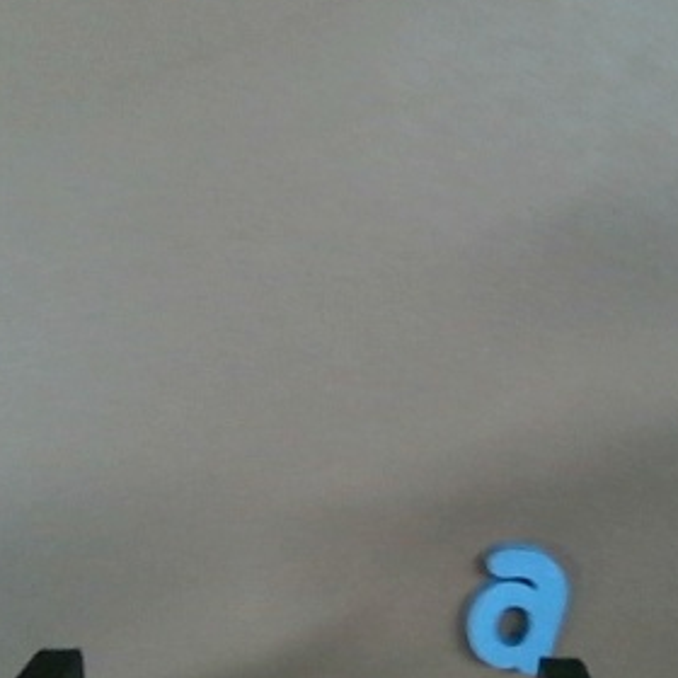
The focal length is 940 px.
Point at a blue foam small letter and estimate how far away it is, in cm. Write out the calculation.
Pixel: (524, 582)
Edges: (498, 668), (538, 548)
Size in pixels = sqrt((538 - 498)**2 + (668 - 548)**2) = 126 px
Real size ~ 3.4 cm
Depth = focal length * real size / size in pixels = 940 * 3.4 / 126 = 25.4 cm
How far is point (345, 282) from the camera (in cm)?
24.8
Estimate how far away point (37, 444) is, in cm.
24.8
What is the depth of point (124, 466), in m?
0.25
